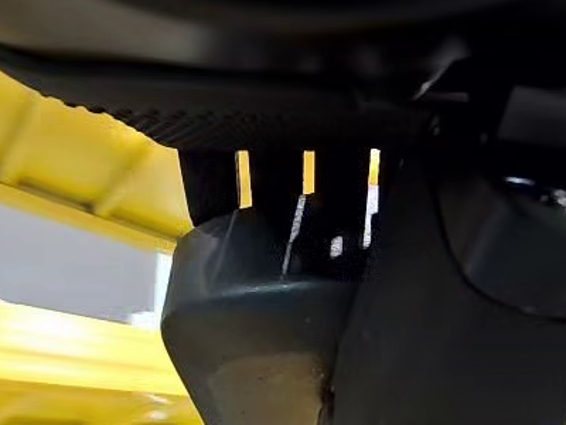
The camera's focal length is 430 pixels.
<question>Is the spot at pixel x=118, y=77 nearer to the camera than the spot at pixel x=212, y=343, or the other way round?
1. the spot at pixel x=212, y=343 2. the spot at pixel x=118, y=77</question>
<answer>2</answer>
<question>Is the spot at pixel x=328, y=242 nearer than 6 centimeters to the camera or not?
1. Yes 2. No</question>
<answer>2</answer>
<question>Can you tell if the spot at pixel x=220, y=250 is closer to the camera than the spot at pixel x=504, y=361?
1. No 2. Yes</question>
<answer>1</answer>
